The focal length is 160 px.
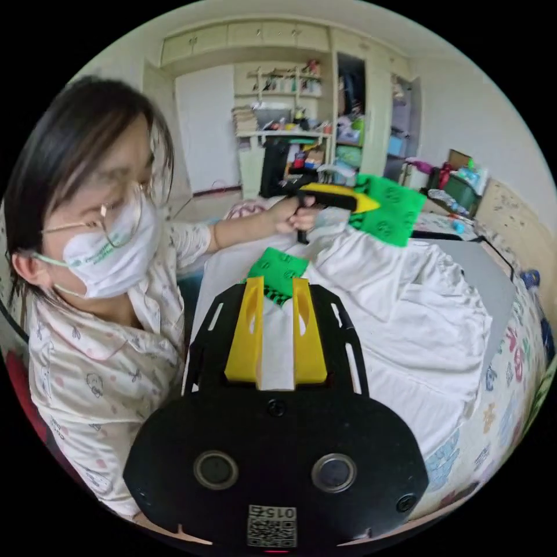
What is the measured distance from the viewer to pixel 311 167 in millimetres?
2811

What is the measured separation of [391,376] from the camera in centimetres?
27.2

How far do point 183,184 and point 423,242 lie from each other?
442.5 centimetres

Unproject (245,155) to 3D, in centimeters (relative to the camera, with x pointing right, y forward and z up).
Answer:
(-62.2, 256.4, 245.9)

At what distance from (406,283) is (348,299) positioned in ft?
0.811

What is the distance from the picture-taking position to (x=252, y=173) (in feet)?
9.342

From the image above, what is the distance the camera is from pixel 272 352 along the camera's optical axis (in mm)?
333

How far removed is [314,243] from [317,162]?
10.617 feet

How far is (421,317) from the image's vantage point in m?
0.363

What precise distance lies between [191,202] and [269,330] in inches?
168.57

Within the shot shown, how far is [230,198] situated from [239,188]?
0.695 meters

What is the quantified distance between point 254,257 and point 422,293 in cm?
59.3

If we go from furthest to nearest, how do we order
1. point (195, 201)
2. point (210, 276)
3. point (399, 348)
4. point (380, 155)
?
1. point (195, 201)
2. point (380, 155)
3. point (210, 276)
4. point (399, 348)

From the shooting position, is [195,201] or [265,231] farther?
[195,201]

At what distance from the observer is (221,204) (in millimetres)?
3051

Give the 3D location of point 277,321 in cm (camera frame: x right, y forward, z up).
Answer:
(0.0, 38.6, -9.1)

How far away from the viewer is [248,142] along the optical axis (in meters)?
2.508

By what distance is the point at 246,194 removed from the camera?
10.370ft

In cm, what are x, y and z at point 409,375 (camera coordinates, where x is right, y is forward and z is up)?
(29.8, 26.5, -20.5)

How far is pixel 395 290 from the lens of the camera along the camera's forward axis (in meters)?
0.431

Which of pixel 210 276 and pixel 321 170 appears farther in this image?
pixel 321 170

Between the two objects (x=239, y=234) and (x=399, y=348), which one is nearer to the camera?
(x=399, y=348)

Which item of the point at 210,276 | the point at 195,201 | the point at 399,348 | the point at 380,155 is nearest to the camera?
the point at 399,348
